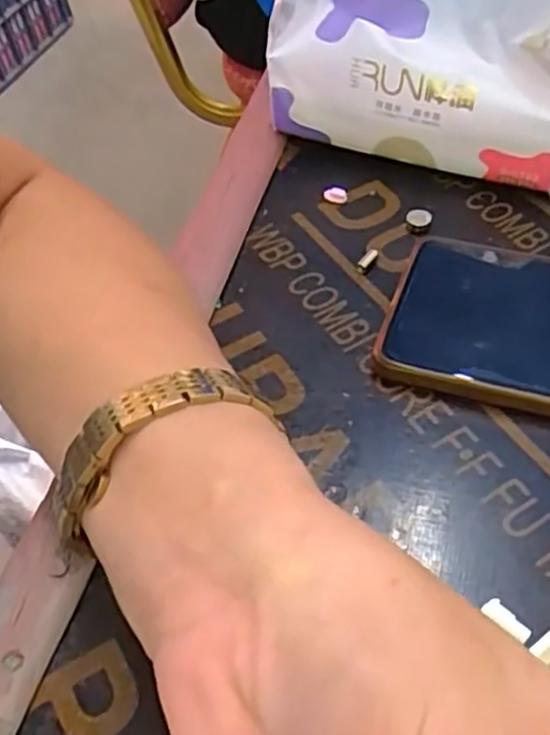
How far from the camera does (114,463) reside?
0.174 metres

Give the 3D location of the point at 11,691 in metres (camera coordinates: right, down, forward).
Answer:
(-0.074, 0.091, 0.198)

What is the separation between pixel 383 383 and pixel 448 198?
0.121m

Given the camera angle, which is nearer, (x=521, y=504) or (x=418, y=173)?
(x=521, y=504)

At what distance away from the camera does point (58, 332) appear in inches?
8.24

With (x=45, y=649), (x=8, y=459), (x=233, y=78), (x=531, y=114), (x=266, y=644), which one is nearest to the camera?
(x=266, y=644)

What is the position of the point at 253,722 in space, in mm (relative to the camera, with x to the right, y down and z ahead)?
(-4, 64, 124)

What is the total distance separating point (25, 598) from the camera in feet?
0.711

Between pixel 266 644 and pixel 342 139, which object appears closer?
pixel 266 644

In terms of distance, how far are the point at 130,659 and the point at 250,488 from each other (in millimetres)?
96

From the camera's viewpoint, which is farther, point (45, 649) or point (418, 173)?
point (418, 173)

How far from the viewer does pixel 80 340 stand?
0.666 feet

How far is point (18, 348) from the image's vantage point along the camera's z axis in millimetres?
232

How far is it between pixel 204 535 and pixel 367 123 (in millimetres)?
248

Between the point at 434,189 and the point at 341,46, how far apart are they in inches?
3.06

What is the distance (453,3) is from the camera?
304mm

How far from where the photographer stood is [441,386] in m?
0.252

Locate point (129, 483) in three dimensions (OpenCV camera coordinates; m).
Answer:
(-0.034, 0.028, 0.168)

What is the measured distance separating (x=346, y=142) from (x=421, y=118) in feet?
0.145

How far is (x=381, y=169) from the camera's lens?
34.4 cm

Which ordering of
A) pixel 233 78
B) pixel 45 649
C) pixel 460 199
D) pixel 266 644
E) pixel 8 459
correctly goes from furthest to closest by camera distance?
pixel 233 78 > pixel 8 459 > pixel 460 199 > pixel 45 649 > pixel 266 644

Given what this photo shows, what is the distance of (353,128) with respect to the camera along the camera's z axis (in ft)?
1.105
